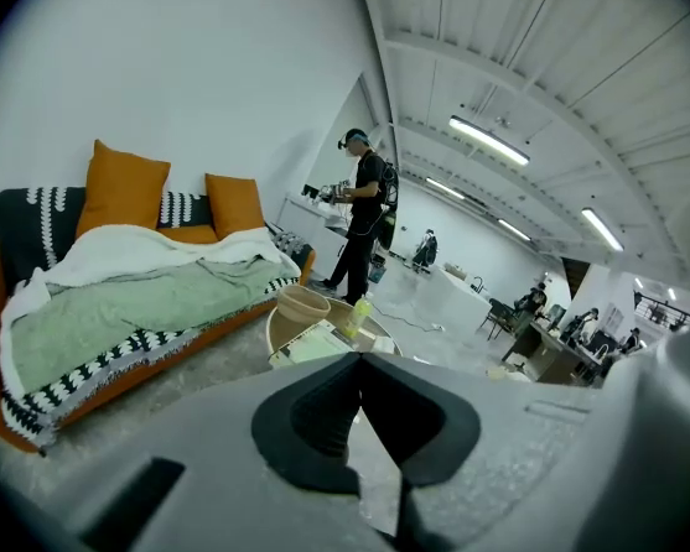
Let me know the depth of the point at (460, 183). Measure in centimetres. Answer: About 378.5 cm.
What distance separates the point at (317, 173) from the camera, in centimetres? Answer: About 225.6 cm.
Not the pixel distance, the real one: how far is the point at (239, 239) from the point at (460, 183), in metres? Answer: About 4.866 m.
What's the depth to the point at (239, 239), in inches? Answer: About 41.1 in.
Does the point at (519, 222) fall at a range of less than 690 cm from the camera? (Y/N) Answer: Y.
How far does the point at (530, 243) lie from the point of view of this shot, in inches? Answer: About 141.5 in.
